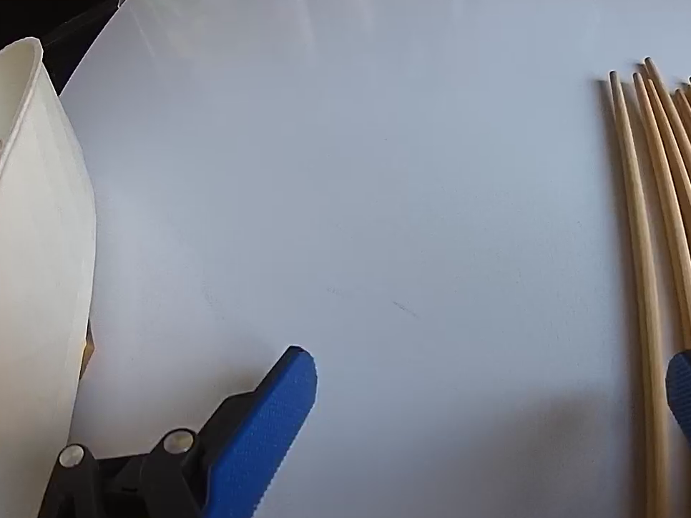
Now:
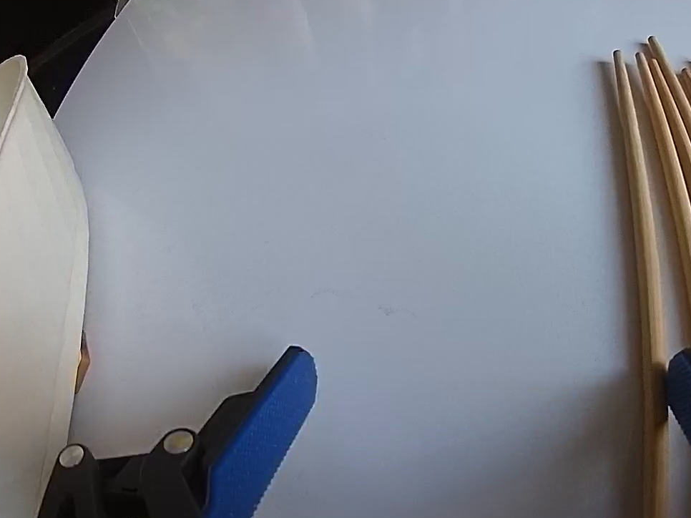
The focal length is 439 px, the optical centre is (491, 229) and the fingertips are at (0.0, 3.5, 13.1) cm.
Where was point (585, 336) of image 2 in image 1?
[584, 337]
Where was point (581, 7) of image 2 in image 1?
[582, 26]
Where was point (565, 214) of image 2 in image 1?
[567, 222]
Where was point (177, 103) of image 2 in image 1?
[183, 98]
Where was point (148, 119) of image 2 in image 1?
[153, 113]
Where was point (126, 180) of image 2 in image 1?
[130, 173]
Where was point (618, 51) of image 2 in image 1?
[614, 72]
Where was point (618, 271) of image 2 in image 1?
[616, 277]
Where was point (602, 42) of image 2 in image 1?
[600, 61]
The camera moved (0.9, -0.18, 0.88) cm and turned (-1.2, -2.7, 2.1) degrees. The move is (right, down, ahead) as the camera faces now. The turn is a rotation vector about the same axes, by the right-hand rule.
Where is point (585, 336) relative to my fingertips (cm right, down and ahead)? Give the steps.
In image 1: (584, 337)
Lens distortion: small
Without the rotation = (584, 337) rotated by (1.2, 2.7, -2.1) degrees = (609, 325)
Shift in x = 609 − 585 = 24 px
Pixels from centre = 609 − 491 = 118 px
Depth = (focal length × move right − pixels from centre × move ahead) ÷ shift = (439 × 0.9 − 118 × 0.88) ÷ 24 = (395.1 − 103.84) ÷ 24 = 291.26 ÷ 24 = 12.1 cm
Right of the camera ≈ 2.7 cm
Down from the camera ≈ 3.1 cm
From the fingertips = (right, down, depth) − fingertips = (2.7, 3.1, 12.1) − (0.0, 3.5, 13.1) = (2.7, -0.4, -1.0) cm
Between the fingers? maybe
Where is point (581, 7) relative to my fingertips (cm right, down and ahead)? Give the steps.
In image 1: (582, 26)
Lens distortion: too large to triangulate
Depth by eye ≈ 21.6 cm
Right of the camera ≈ 5.0 cm
Down from the camera ≈ -12.2 cm
From the fingertips = (right, down, depth) − fingertips = (5.0, -12.2, 21.6) − (0.0, 3.5, 13.1) = (5.0, -15.7, 8.5) cm
Between the fingers? no
